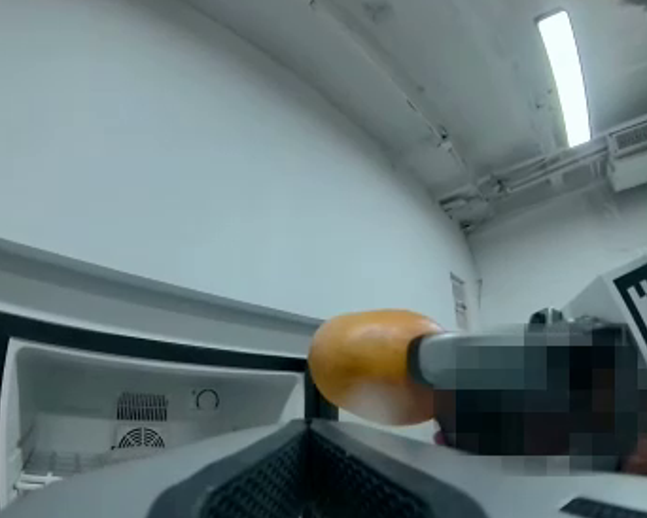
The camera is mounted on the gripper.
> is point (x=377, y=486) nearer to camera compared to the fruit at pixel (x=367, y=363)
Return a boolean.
true
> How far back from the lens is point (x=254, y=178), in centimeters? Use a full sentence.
The camera sees point (x=254, y=178) at a depth of 127 centimeters.
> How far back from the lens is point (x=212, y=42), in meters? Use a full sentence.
Point (x=212, y=42) sits 1.35 meters from the camera.
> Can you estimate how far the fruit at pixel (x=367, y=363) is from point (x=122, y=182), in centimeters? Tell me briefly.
Straight-line distance, point (x=122, y=182) to the fruit at pixel (x=367, y=363): 106 centimeters.
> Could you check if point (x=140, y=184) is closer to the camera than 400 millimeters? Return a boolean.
false
